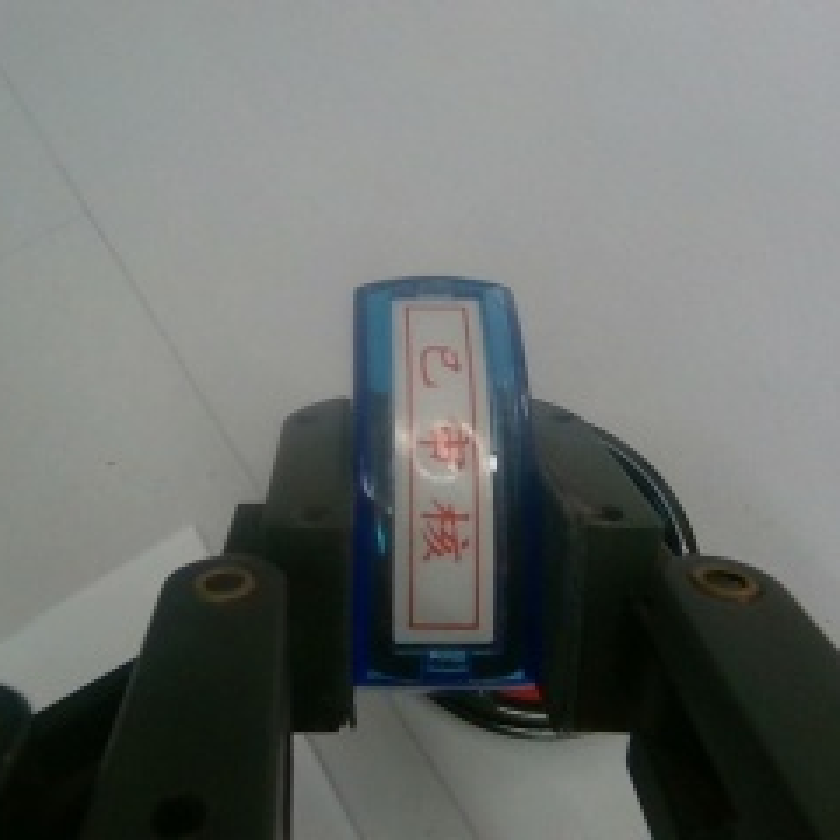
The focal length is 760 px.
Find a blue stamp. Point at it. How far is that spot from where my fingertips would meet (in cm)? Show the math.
Where the fingertips would meet: pixel (419, 463), depth ≈ 11.2 cm
Blue stamp: pixel (446, 481), depth ≈ 8.8 cm
Ahead = object depth − fingertip depth = 8.8 − 11.2 = -2.4 cm
Right of the fingertips ≈ 0.1 cm
Down from the fingertips ≈ 0.1 cm
Straight-line distance = √(ahead² + right² + down²) = √((-2.4)² + 0.1² + 0.1²) = 2.4 cm
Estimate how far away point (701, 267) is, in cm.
19.9
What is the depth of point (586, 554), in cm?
7.5
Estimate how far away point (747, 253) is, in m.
0.20
